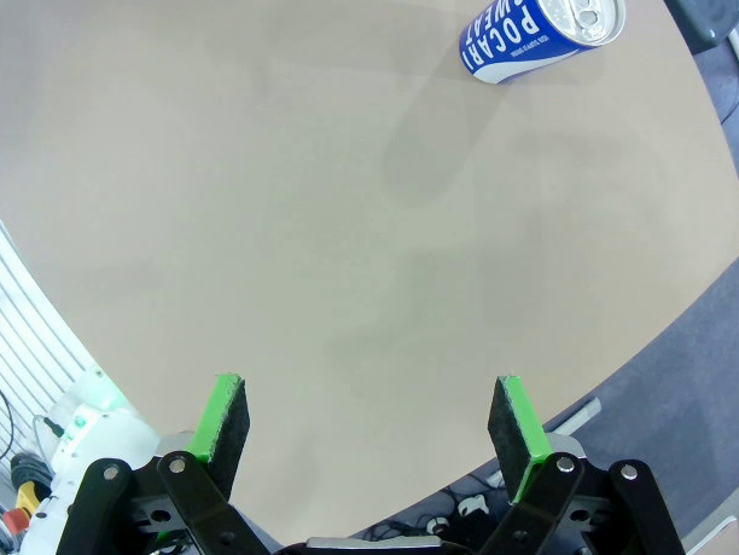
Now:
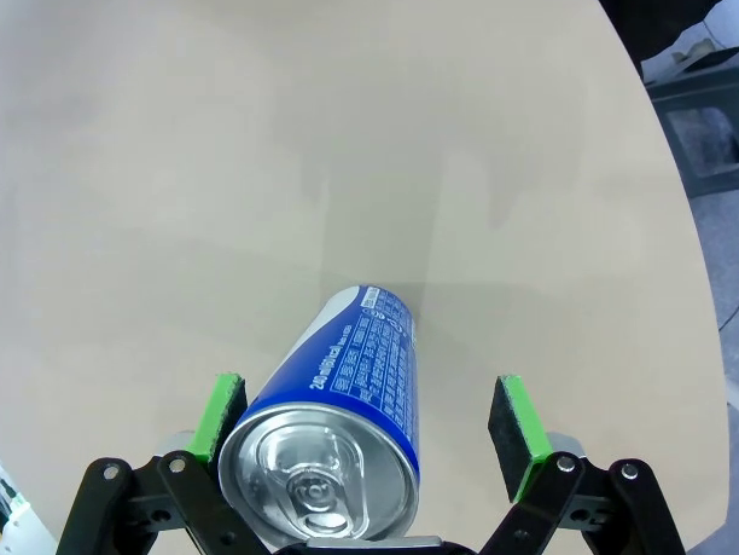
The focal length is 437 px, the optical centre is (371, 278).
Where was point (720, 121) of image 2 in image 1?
hidden
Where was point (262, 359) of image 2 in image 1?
[419, 82]
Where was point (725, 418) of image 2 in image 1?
[722, 133]
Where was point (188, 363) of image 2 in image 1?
[352, 98]
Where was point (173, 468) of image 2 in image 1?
on the gripper
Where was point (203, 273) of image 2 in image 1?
[363, 23]
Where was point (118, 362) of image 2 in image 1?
[274, 117]
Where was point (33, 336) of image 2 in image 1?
[157, 130]
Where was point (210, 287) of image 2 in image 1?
[371, 32]
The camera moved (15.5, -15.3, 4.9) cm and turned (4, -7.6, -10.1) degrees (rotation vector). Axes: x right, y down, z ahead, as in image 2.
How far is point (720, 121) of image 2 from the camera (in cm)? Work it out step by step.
Same point in image 1: hidden, so can't triangulate
Estimated depth ≈ 90.9 cm
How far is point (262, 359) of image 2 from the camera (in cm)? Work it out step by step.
Same point in image 1: (419, 82)
Lens distortion: too large to triangulate
Estimated depth ≈ 23.8 cm
